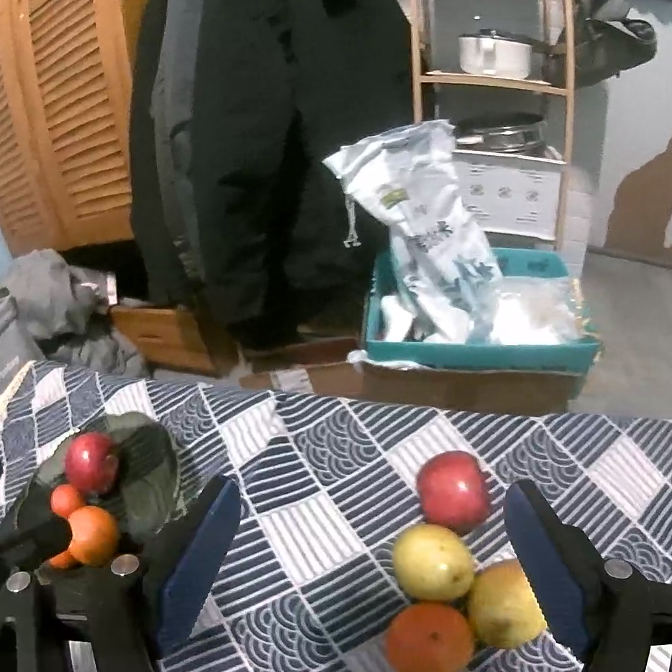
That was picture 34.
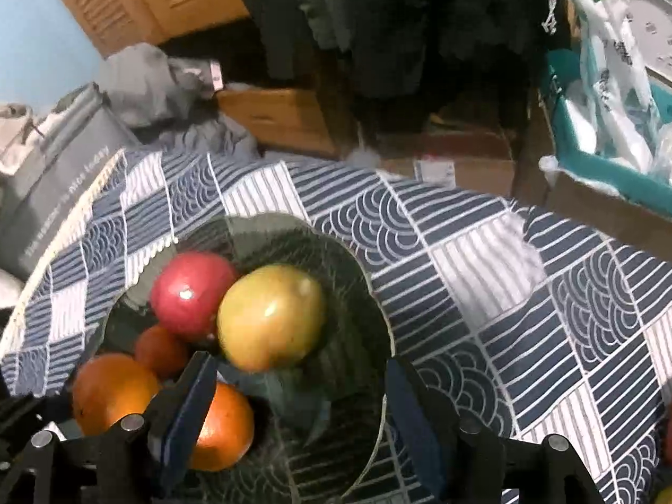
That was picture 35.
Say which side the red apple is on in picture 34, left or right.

right

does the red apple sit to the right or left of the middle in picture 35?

left

